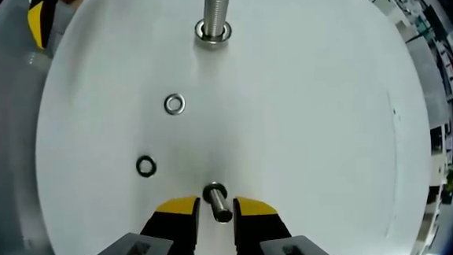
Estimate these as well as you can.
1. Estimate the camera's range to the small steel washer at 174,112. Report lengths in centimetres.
Along the camera's viewing axis, the small steel washer at 174,112 is 14.4 centimetres out.
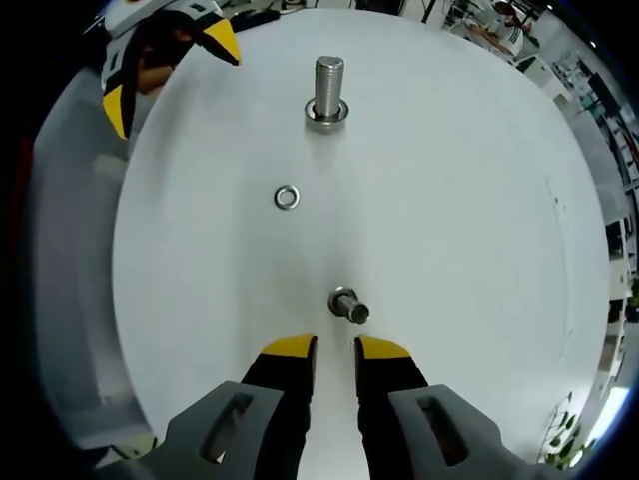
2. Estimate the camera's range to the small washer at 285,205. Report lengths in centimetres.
Along the camera's viewing axis, the small washer at 285,205 is 15.1 centimetres out.
